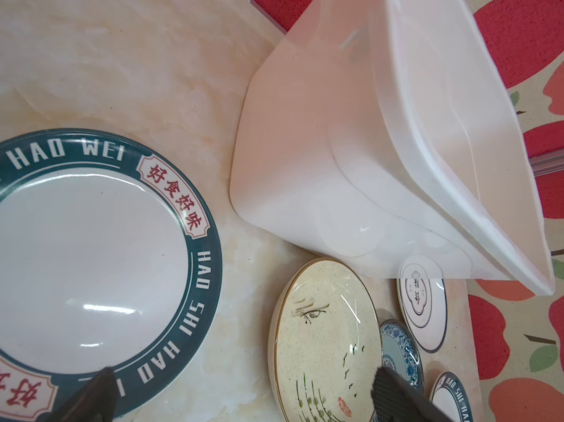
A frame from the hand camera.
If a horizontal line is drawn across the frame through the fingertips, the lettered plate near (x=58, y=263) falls above it.
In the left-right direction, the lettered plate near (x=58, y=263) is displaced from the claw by 12.4 cm left.
